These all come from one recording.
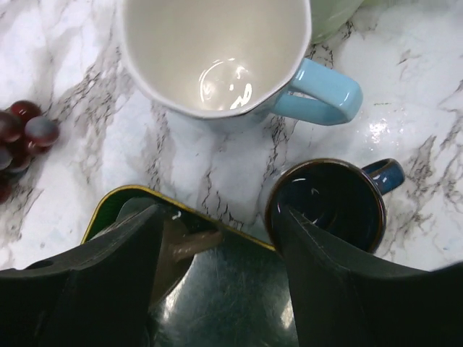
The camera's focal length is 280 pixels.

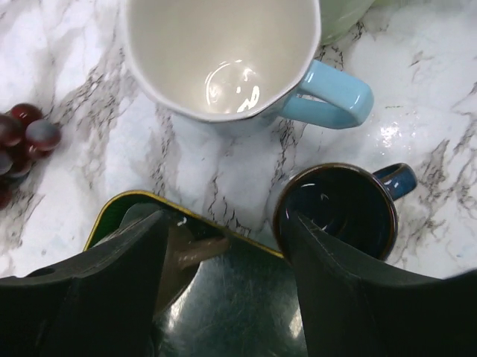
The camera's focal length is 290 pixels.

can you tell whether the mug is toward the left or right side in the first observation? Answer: Right.
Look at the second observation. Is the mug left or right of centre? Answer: Right.
